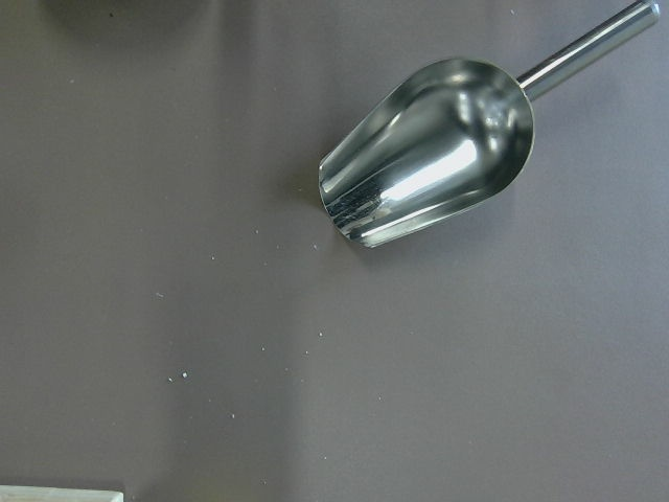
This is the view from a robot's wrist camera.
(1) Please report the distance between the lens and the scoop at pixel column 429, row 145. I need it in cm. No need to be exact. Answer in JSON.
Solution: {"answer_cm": 32}
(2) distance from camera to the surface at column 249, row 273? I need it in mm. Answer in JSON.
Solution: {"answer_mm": 349}
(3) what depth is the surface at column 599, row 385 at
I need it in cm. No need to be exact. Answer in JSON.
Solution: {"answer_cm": 34}
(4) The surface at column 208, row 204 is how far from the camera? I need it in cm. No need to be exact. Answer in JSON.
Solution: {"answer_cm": 35}
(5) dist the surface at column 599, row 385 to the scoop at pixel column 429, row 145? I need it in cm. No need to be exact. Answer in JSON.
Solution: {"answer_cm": 20}
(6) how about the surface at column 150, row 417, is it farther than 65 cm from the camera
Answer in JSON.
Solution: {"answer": false}
